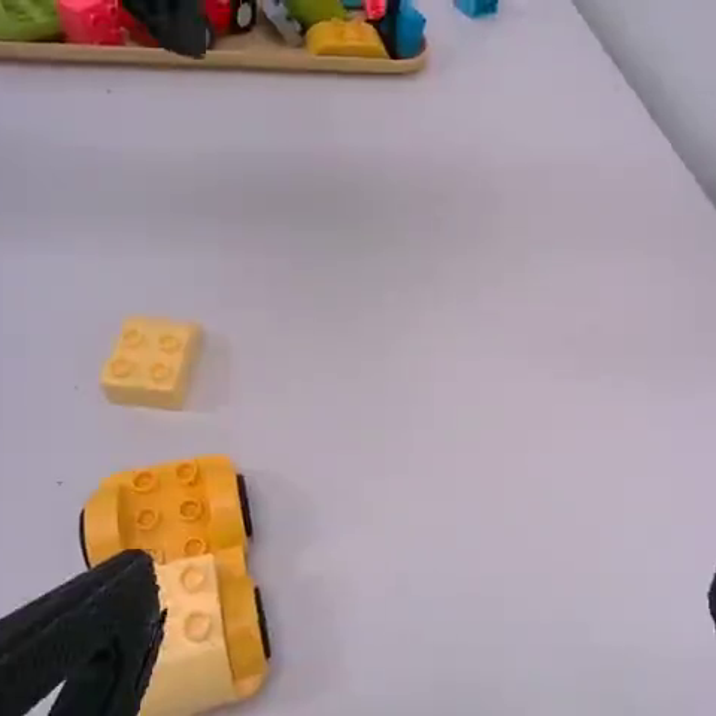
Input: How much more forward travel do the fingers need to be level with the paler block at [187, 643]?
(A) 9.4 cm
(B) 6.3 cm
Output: (B) 6.3 cm
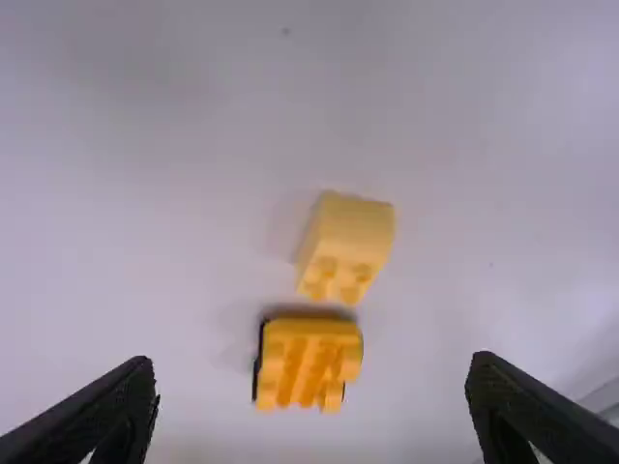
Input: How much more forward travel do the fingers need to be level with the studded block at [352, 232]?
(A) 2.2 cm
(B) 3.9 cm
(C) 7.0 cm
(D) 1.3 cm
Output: (C) 7.0 cm
